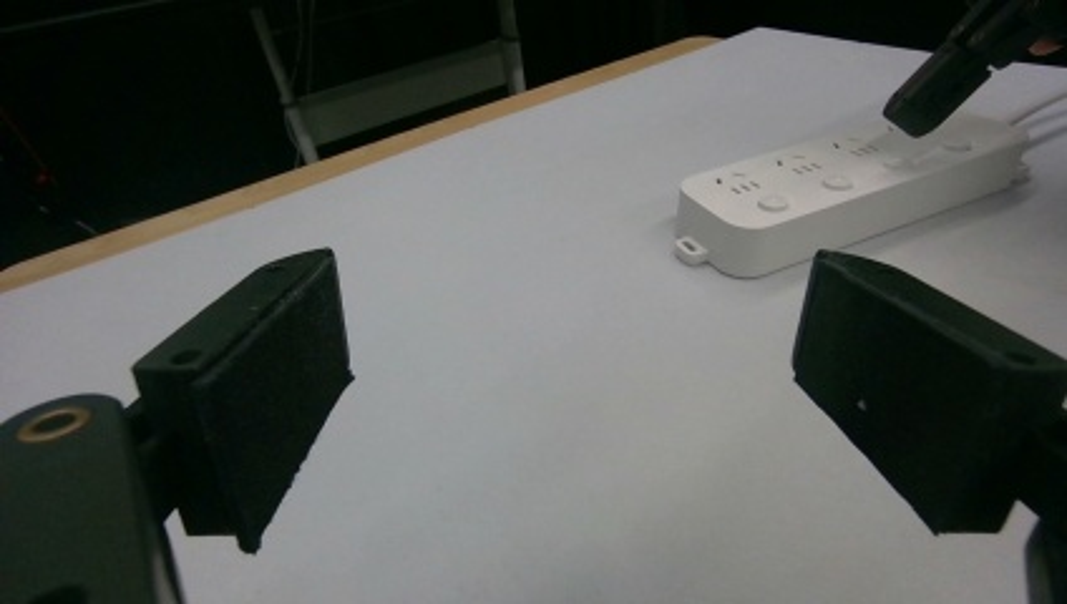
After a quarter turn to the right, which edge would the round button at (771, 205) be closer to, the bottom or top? Bottom
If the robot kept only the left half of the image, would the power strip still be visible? No
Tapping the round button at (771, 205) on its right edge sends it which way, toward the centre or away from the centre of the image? Toward the centre
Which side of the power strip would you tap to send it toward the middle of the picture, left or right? Right
